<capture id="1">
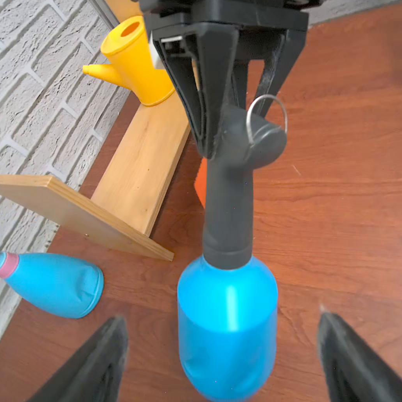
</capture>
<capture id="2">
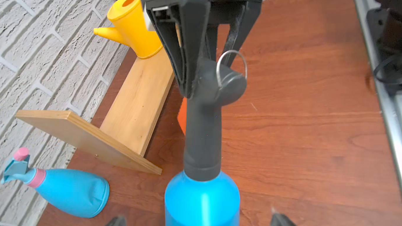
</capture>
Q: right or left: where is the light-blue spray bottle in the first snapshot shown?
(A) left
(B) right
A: A
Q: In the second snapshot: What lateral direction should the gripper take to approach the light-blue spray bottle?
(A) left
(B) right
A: A
